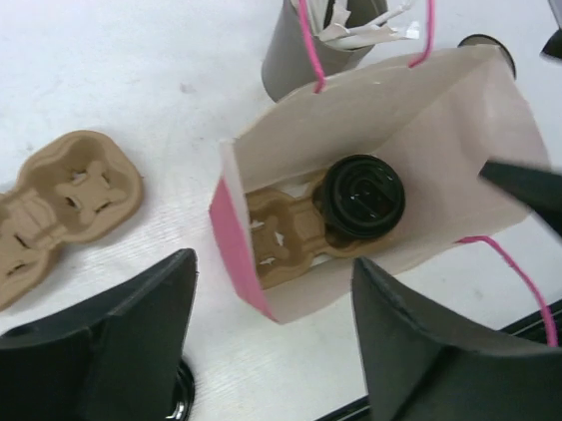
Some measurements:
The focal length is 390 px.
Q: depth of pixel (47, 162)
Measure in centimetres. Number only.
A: 40.2
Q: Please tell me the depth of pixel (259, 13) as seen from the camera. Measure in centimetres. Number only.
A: 53.9
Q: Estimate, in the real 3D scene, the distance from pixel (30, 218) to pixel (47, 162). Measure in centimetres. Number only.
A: 6.0
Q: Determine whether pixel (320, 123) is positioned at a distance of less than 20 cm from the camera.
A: no
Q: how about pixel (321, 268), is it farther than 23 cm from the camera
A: yes
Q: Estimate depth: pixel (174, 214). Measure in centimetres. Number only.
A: 47.4
